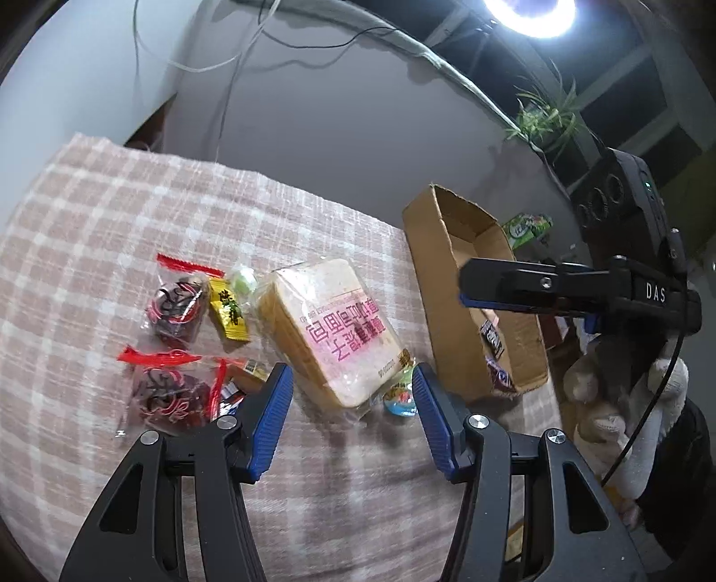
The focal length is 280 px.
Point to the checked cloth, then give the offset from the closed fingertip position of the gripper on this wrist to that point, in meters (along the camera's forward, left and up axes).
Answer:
(134, 215), offset (0.035, 0.180, 0.103)

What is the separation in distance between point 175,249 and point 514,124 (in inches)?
31.71

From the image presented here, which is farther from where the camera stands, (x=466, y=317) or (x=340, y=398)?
(x=466, y=317)

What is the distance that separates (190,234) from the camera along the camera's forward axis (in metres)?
0.191

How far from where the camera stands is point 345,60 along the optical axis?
42.0 centimetres

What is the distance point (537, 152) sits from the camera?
0.598 m

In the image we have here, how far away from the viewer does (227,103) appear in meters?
0.473

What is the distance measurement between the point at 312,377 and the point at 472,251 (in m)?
0.349

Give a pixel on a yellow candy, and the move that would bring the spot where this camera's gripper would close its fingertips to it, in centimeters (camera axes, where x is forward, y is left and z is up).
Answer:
[230,313], offset (4.2, 8.2, 2.4)

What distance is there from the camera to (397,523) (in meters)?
0.171

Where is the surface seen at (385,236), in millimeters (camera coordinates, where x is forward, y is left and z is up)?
(318, -39, 72)

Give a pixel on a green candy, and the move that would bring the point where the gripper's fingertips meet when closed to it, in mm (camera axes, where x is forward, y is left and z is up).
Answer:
(244, 279), offset (61, 80, 48)

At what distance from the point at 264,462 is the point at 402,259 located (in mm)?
274

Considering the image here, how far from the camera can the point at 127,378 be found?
0.414ft

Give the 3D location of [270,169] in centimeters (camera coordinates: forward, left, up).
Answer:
(66.3, 22.4, 34.6)

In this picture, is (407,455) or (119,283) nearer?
(119,283)

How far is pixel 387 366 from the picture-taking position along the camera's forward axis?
0.642ft

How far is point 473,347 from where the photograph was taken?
0.756ft

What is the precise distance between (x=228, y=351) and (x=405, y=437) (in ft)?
0.533

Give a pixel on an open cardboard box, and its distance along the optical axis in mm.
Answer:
(429, 250), 296 mm

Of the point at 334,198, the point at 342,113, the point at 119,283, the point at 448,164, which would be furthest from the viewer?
the point at 334,198

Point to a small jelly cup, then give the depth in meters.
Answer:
[400, 395], 0.215 meters
